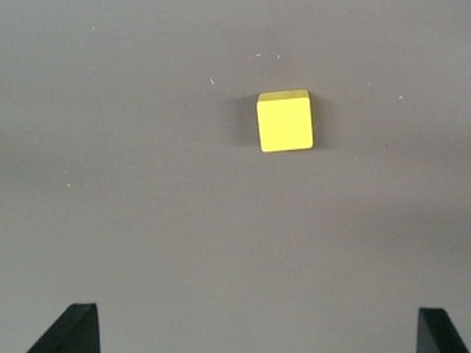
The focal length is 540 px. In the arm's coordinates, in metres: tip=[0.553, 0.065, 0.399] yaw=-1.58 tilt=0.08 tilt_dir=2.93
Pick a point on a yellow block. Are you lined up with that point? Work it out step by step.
Yellow block: at (285, 111)
Going straight down, the gripper lands at: (290, 114)
Error right in the picture ~ -0.005 m
Error up in the picture ~ 0.003 m
Picture right, in the arm's axes = (cos(yaw), sin(yaw)) = (cos(-1.58), sin(-1.58)) = (-0.009, -1.000)
Picture up, in the arm's axes = (-sin(yaw), cos(yaw)) = (1.000, -0.009)
Move = error right * picture right + error up * picture up = -0.005 * (-0.009, -1.000) + 0.003 * (1.000, -0.009) = (0.003, 0.005) m
Goal = tip + move = (0.553, 0.065) + (0.003, 0.005) = (0.556, 0.070) m
Distance to move = sqrt(0.003**2 + 0.005**2) = 0.006 m
Lined up (within 0.02 m)? 0.006 < 0.02, so yes
